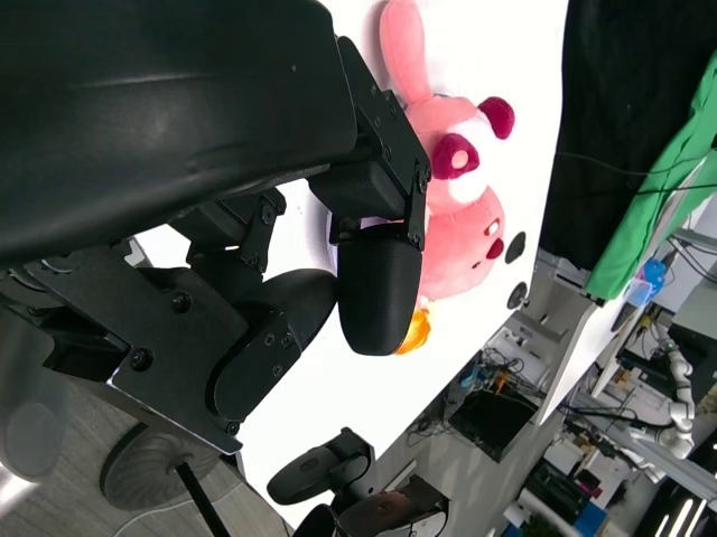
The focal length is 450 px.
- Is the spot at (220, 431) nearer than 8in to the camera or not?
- yes
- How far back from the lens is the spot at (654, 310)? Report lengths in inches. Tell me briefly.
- About 94.3in from the camera.
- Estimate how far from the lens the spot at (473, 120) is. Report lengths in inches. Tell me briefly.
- Around 12.8in.
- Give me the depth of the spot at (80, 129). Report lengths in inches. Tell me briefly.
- Roughly 2.0in from the viewpoint.
